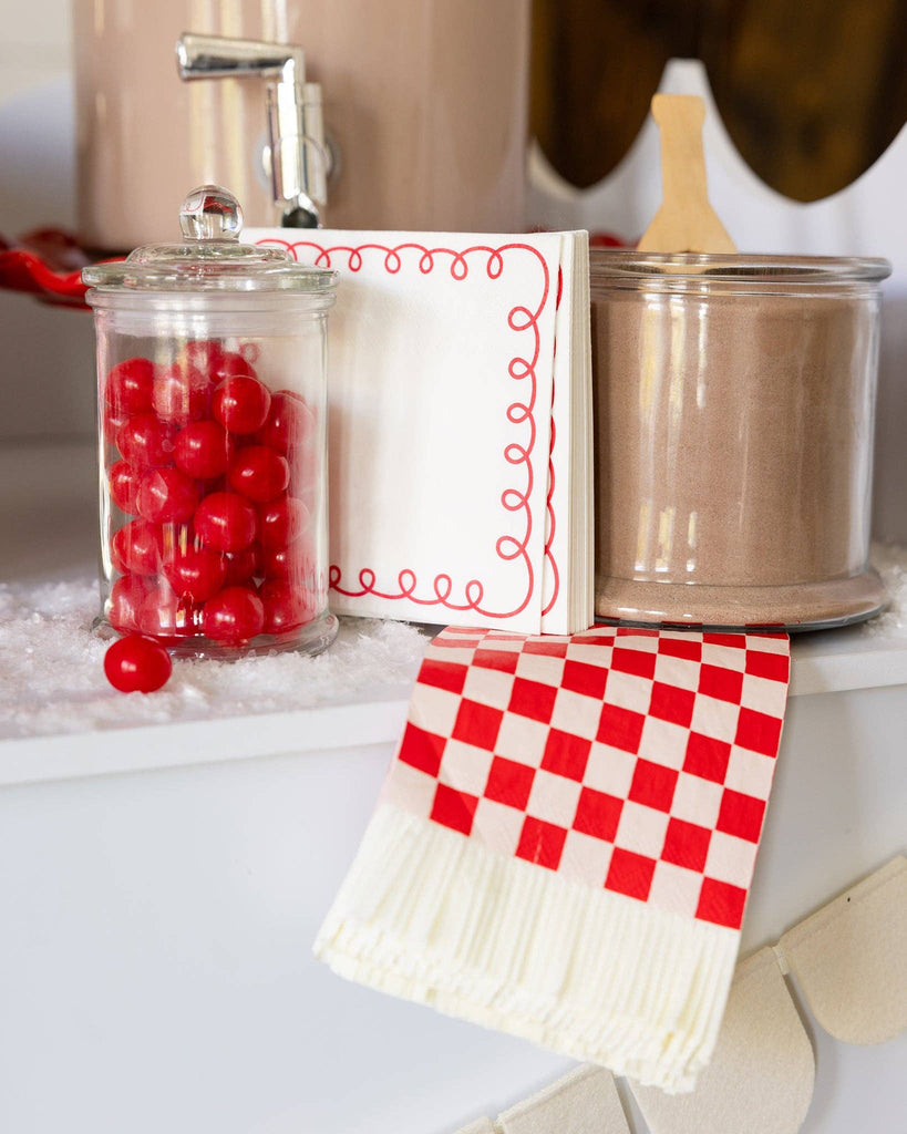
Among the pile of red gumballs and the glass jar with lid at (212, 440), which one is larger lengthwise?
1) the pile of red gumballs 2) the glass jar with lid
2
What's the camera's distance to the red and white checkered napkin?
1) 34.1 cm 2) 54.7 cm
2
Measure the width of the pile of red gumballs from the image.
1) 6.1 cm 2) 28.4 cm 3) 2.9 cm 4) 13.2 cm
1
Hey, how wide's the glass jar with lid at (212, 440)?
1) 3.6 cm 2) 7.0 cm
2
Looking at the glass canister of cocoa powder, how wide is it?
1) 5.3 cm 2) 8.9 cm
2
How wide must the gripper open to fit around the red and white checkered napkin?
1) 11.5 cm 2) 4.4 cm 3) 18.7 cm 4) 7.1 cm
1
